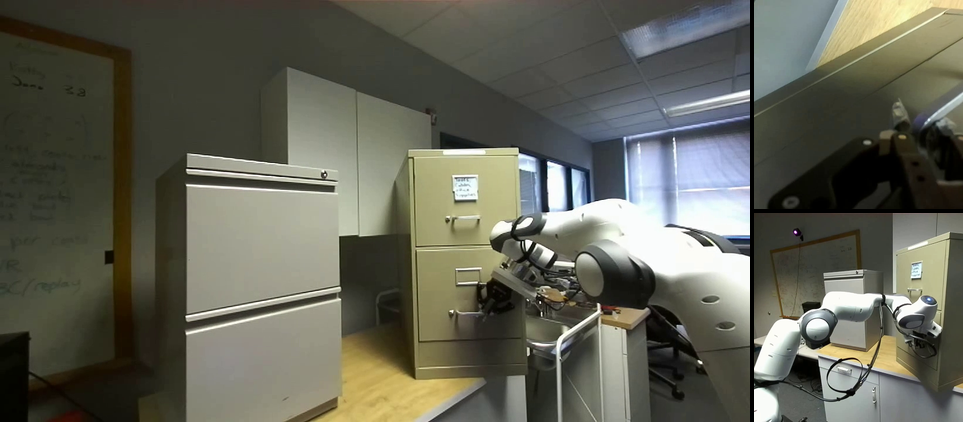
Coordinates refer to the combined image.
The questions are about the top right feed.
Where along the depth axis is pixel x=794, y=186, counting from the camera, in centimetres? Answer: It's roughly 9.1 cm from the lens.
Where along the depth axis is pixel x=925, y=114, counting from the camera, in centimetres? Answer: It's roughly 15.3 cm from the lens.
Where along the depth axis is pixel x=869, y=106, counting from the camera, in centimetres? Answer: It's roughly 23.6 cm from the lens.
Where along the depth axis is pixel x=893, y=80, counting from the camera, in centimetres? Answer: It's roughly 26.0 cm from the lens.
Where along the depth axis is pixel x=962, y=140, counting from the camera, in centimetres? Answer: It's roughly 12.3 cm from the lens.
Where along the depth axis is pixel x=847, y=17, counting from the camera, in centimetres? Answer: It's roughly 35.6 cm from the lens.
